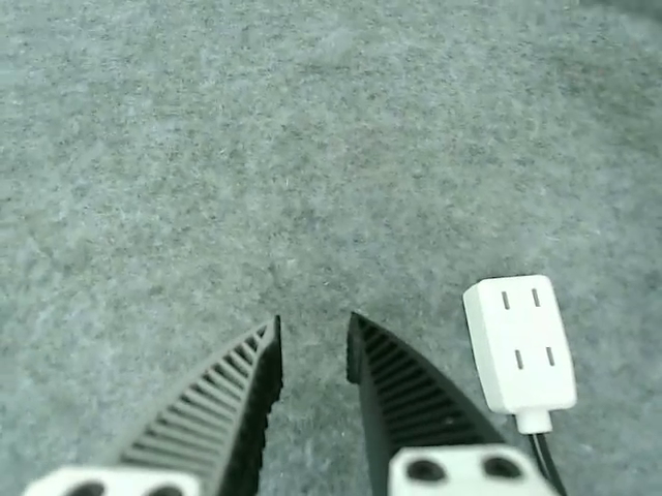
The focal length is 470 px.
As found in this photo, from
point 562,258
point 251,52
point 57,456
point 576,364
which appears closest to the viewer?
point 57,456

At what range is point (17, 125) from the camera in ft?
0.73

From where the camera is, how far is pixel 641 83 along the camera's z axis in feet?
0.85

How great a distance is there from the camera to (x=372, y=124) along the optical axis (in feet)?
0.78

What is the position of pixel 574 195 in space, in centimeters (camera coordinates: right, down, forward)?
(11.7, -2.5, 22.4)

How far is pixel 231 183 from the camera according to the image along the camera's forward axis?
0.709 feet

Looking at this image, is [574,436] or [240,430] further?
[574,436]

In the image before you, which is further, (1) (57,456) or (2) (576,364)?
(2) (576,364)

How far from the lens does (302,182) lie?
21.9 centimetres

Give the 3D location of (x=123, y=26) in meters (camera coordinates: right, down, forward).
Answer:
(-0.112, -0.121, 0.257)

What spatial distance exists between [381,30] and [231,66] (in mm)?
88

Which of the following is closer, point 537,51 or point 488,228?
point 488,228

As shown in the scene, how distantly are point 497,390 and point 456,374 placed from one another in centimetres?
1.9

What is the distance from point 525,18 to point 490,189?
12.9 centimetres

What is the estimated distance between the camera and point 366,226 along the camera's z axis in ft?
0.69

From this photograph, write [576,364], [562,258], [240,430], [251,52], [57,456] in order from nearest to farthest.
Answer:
1. [240,430]
2. [57,456]
3. [576,364]
4. [562,258]
5. [251,52]

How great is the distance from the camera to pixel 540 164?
0.758ft

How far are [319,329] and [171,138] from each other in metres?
0.12

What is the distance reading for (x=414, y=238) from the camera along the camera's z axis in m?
0.21

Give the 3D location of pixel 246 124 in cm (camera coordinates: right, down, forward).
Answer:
(-4.1, -6.1, 23.2)

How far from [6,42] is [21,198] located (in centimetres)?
10.3

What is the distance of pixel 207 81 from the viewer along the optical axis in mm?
243

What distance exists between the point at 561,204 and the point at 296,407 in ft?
0.50
